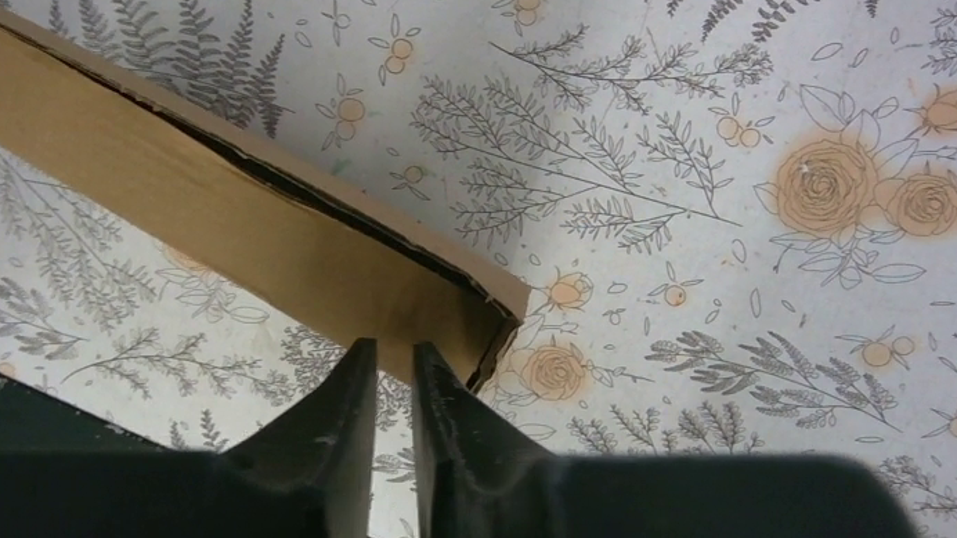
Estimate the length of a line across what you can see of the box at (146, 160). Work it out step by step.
Actual size ≈ 3.6 cm
Opposite edges: (118, 211), (181, 100)
Size in the image = √((181 - 118)² + (211 - 100)²) = 128 px
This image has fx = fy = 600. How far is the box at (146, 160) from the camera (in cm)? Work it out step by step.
Distance from the camera = focal length × actual size / size in the image = 600 × 3.6 / 128 = 16.9 cm
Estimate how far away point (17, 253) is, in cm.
31.9
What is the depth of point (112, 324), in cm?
31.4
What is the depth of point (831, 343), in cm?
26.4
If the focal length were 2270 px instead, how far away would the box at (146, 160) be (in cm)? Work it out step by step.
Distance from the camera = focal length × actual size / size in the image = 2270 × 3.6 / 128 = 63.8 cm
